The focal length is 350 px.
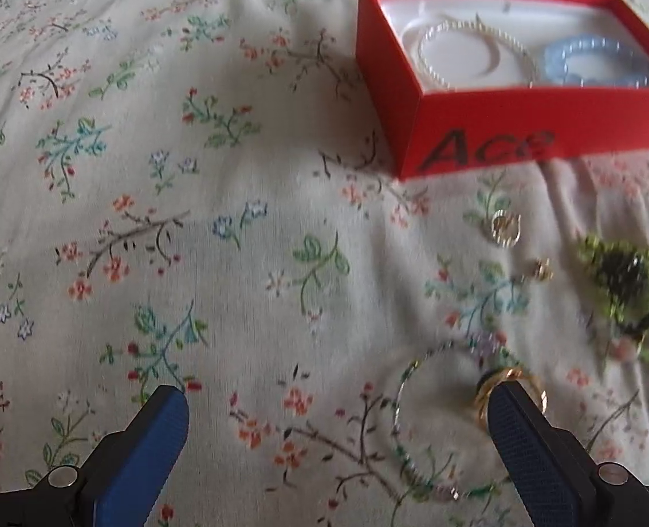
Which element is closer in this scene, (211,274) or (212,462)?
(212,462)

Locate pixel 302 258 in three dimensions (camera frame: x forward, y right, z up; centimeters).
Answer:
(16.9, -0.9, 0.2)

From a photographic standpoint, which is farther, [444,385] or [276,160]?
[276,160]

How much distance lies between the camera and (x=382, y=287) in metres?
0.167

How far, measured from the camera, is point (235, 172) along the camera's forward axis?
18.4cm

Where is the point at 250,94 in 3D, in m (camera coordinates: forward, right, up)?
(0.207, -0.040, 0.089)

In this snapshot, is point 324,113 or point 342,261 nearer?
point 342,261

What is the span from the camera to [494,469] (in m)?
0.133

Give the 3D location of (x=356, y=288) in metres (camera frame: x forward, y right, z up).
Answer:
(0.166, 0.013, -0.010)

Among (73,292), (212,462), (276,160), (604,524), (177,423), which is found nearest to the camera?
(604,524)

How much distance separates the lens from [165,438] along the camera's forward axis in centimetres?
9.5

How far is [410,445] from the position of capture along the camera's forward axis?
0.139 metres

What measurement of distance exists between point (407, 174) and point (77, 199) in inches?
6.29

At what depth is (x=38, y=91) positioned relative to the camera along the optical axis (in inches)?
8.22

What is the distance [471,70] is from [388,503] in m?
0.192

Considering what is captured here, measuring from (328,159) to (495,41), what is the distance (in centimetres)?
11.4

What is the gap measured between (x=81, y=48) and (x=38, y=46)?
61 millimetres

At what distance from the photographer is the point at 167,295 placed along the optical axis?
158 millimetres

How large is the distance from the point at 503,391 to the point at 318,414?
71 mm

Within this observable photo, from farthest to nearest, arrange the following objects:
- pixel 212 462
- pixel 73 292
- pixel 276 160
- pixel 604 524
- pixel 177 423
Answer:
pixel 276 160, pixel 73 292, pixel 212 462, pixel 177 423, pixel 604 524

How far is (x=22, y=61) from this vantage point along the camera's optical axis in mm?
228

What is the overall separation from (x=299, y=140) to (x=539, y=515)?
17.7 cm

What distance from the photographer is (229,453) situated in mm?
135
